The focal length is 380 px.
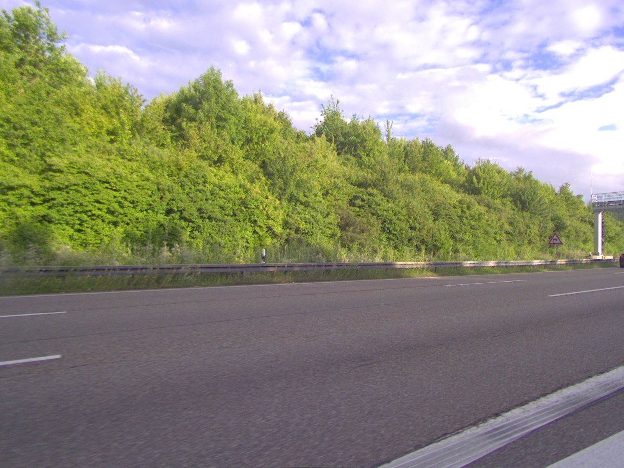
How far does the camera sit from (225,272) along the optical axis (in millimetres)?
15034

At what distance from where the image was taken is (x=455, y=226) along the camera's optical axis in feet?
97.3

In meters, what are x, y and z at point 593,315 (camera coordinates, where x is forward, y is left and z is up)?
(7.80, -5.72, -1.58)

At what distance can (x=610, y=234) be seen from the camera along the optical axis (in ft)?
188

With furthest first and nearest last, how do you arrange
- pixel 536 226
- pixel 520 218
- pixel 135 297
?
pixel 536 226 > pixel 520 218 > pixel 135 297

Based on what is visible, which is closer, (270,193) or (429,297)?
(429,297)

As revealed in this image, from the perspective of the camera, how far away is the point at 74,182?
17324mm

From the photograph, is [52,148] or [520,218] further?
[520,218]

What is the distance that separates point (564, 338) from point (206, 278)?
1118 centimetres

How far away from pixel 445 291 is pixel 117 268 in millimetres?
10426

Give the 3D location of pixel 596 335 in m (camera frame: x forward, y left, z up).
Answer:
(6.13, -4.55, -1.57)

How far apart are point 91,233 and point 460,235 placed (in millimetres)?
25054

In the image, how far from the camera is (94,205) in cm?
1772

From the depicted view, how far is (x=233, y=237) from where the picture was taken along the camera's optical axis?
66.0ft

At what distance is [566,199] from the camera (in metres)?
75.6

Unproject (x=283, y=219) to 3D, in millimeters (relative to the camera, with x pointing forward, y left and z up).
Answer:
(22990, 1725, 841)

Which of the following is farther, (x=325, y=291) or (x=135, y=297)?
(x=325, y=291)

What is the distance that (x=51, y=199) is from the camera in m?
16.2

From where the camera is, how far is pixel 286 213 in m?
23.3

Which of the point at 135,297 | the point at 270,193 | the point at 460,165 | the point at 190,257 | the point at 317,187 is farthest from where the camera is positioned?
the point at 460,165

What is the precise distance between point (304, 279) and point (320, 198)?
34.3 feet

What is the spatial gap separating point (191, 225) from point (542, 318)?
1638cm

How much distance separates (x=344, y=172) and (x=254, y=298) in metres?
21.2
